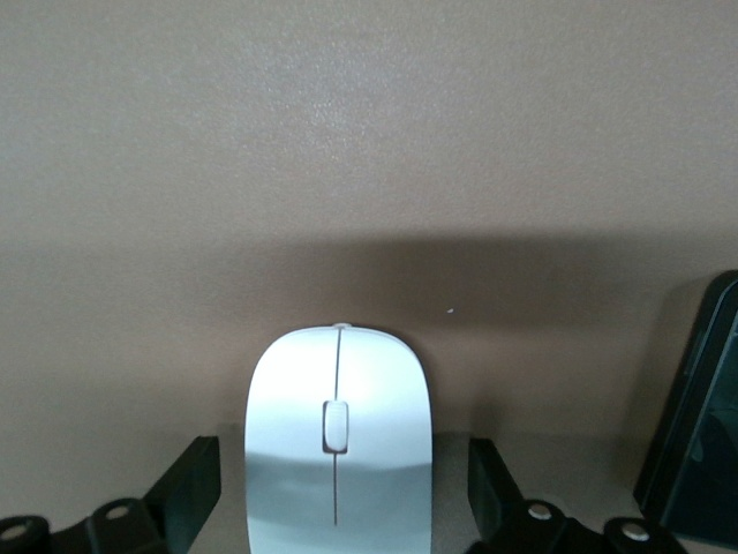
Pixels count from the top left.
Operator: From the camera, how far is the white mouse at <337, 394> in metres? Return JSON.
Robot: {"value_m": 0.14}
Operator: Estimate the distance between the camera and pixel <640, 45>. I need it in metres. Return JSON.
Robot: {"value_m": 0.12}
Operator: Let me know the depth of pixel <209, 102>. I need it in metres. Return JSON.
Robot: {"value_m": 0.14}
Operator: How far does the white mouse at <337, 394> sit from pixel <209, 102> in metres? Return JSON.
Robot: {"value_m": 0.10}
Operator: Would you say pixel <617, 532> or pixel <174, 442> is farther from the camera? Return JSON.
Robot: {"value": "pixel <174, 442>"}
Operator: Pixel <39, 461> or pixel <465, 200>, which one's closer? Return JSON.
Robot: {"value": "pixel <465, 200>"}
Operator: What's the distance to pixel <703, 267> from the camera position in metres? Return JSON.
Robot: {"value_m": 0.13}
Operator: How far off is pixel <39, 461> from pixel <465, 200> in metres? Return JSON.
Robot: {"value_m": 0.18}
